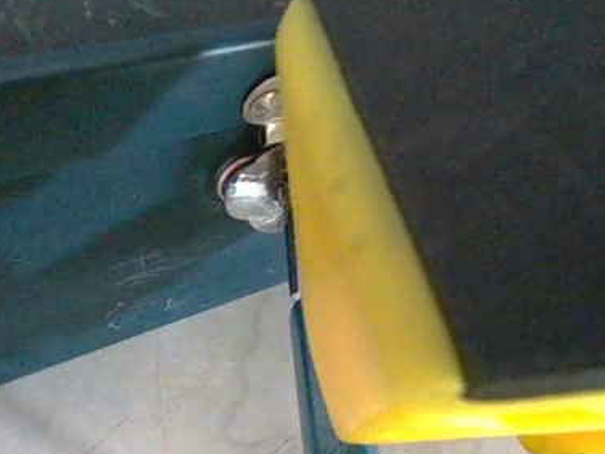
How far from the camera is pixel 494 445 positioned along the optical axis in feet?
0.432

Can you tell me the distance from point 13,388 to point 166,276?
0.125 feet

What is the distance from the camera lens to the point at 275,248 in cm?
12.7

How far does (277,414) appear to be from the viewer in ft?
0.417

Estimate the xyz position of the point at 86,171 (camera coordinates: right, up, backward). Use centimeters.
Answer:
(-2.8, 0.7, -8.3)

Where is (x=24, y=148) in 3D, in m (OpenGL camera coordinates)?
(-0.032, 0.009, -0.076)

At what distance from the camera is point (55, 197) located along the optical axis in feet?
0.277

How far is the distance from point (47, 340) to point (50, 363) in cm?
1.1

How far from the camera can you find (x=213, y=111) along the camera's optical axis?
0.285ft

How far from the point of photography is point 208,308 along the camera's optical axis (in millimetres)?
137

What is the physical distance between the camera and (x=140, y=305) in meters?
0.120

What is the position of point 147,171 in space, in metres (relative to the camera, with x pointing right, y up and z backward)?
(-0.021, 0.007, -0.089)

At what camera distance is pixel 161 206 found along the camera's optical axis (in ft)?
0.317

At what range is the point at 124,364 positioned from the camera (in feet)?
0.419
